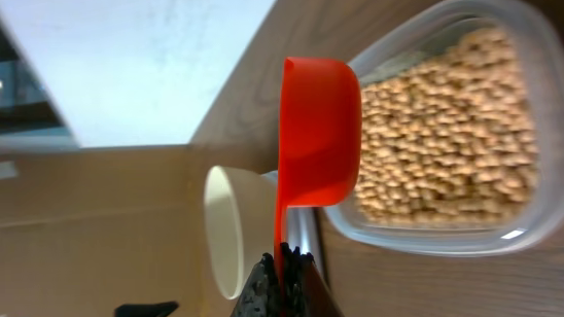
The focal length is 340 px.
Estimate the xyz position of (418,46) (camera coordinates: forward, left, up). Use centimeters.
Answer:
(18.4, -7.4, 6.1)

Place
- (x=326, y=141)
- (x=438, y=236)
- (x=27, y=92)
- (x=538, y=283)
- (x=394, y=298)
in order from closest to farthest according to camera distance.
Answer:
(x=326, y=141)
(x=438, y=236)
(x=538, y=283)
(x=394, y=298)
(x=27, y=92)

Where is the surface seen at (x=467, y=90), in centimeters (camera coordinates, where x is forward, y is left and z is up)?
(17.0, -9.3, 3.4)

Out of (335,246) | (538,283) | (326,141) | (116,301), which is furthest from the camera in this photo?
(116,301)

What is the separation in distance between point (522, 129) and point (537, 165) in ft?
0.086

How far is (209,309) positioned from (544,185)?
1.074 metres

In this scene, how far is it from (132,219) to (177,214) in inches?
5.85

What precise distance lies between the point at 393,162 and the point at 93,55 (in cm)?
54.8

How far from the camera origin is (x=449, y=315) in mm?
244

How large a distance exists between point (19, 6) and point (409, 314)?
573 mm

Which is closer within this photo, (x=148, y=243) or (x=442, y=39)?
(x=442, y=39)

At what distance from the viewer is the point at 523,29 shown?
12.6 centimetres

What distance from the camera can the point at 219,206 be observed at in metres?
0.497

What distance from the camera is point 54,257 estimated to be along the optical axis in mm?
993

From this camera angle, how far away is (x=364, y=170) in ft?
0.779

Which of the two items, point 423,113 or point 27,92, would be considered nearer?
point 423,113

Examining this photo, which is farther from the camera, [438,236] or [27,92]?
[27,92]

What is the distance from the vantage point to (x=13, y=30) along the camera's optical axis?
468 mm

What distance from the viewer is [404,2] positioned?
0.883 feet

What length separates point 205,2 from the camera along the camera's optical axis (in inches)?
18.27

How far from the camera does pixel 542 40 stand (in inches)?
4.82

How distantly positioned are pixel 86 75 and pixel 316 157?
2.162 ft

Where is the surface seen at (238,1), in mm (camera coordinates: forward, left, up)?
(472, 62, 221)
